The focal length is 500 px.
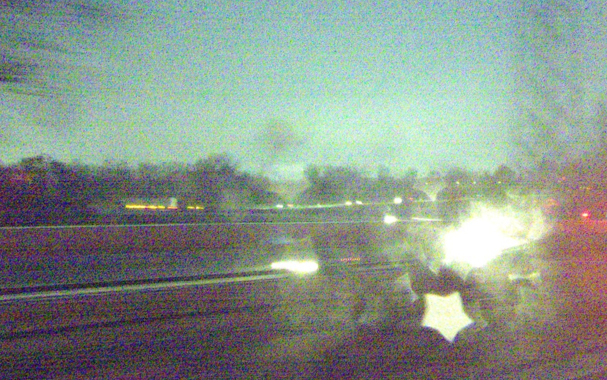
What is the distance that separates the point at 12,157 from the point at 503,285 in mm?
12115

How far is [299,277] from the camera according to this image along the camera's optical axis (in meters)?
22.3

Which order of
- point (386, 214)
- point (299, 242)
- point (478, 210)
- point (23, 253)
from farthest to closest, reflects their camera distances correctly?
point (478, 210)
point (386, 214)
point (299, 242)
point (23, 253)

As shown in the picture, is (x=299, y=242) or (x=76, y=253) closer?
(x=76, y=253)

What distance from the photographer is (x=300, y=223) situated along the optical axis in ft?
13.6

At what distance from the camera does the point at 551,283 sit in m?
5.39

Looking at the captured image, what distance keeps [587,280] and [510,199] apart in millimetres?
14966

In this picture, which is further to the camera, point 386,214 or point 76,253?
point 386,214

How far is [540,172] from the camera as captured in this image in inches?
710

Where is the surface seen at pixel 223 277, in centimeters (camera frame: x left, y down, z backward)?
(312, 330, -1990)

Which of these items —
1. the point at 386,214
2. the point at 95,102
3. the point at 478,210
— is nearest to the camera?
the point at 386,214

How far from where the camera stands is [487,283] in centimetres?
493

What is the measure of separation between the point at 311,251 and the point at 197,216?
43.6 inches

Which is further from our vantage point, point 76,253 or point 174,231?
point 174,231

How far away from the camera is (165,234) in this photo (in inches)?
144

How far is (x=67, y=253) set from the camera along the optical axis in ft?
11.1

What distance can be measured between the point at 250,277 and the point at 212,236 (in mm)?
17424

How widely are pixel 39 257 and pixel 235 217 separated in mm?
1319

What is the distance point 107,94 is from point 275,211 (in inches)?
240

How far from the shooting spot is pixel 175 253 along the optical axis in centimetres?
377

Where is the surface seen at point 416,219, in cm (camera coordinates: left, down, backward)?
(-110, 27, -479)

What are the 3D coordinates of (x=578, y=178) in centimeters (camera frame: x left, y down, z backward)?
(-1050, -42, -1825)

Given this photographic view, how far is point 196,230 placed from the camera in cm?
379
